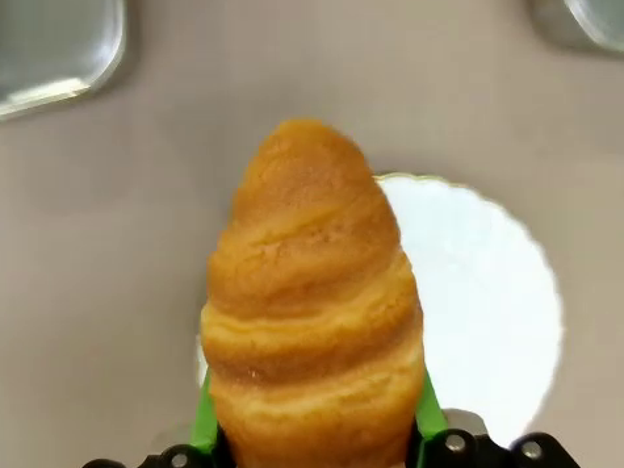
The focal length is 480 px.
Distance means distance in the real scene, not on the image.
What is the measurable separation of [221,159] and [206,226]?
38 mm

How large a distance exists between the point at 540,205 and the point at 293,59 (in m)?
0.17

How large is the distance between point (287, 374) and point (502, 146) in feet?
0.70

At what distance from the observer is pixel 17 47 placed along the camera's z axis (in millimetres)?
223

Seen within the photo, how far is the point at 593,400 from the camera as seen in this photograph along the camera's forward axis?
0.31m

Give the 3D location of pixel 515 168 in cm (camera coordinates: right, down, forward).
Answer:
(12.2, -4.0, 26.7)

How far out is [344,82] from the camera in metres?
0.25

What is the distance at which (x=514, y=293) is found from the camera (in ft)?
0.90

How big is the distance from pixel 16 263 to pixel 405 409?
0.25 m

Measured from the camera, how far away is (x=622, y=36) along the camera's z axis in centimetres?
24.8

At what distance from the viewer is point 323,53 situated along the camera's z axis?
9.61 inches

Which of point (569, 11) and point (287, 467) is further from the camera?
point (569, 11)

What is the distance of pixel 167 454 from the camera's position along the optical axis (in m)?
0.10

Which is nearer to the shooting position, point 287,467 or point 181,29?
point 287,467

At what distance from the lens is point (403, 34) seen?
0.24 metres

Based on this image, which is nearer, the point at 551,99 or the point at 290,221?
the point at 290,221

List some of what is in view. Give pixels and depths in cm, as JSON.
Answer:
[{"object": "croissant", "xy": [313, 331], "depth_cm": 10.2}]

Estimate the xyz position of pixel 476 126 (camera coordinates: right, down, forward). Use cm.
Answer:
(9.5, -6.2, 25.9)
